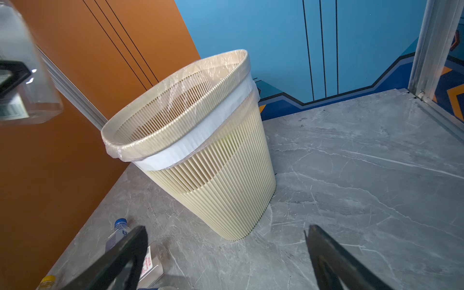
<question>Hey, how wide's the cream slotted bin?</question>
<answer>About 20.5 cm.</answer>
<question>How long is the cream slotted bin, measured along its longest visible side?</question>
<answer>About 32.9 cm.</answer>
